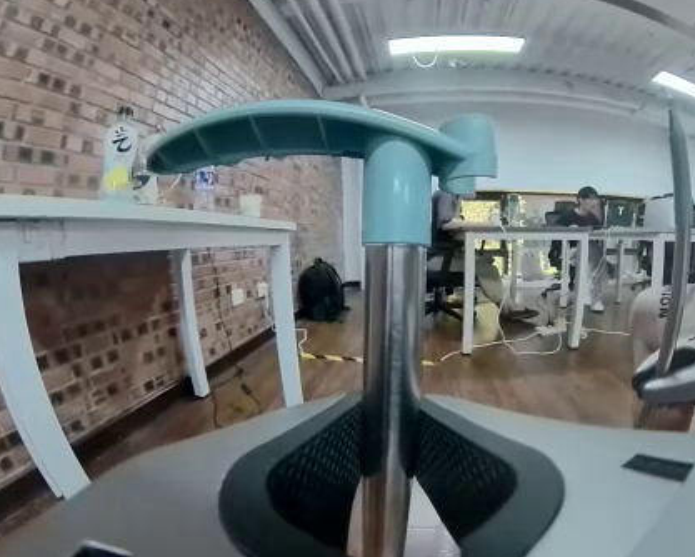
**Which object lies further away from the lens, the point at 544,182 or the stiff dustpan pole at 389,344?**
the point at 544,182

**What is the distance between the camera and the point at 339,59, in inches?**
82.4 in

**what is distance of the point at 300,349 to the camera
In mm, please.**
1661 mm

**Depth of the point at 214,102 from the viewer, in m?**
1.159 m

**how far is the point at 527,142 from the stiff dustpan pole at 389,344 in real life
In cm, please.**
398.7 cm

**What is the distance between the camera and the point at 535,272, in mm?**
2794 mm

